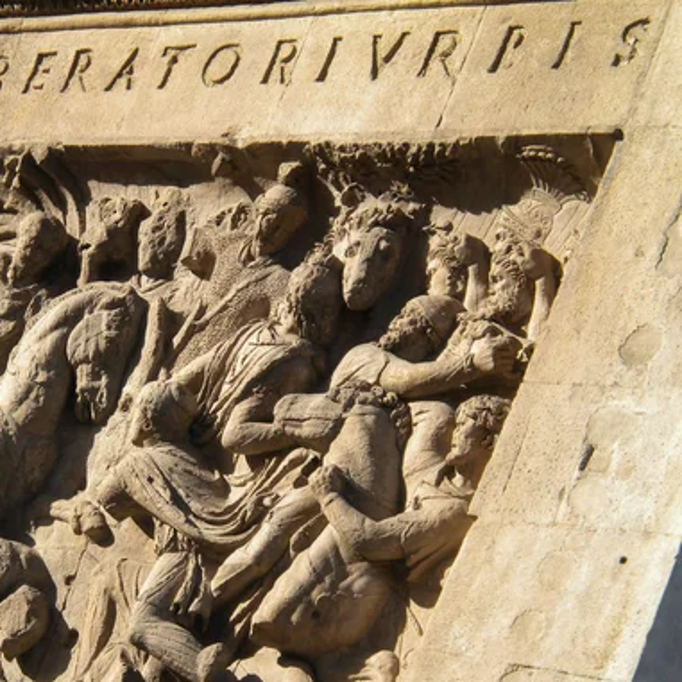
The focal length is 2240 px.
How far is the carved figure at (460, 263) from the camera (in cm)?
932.8
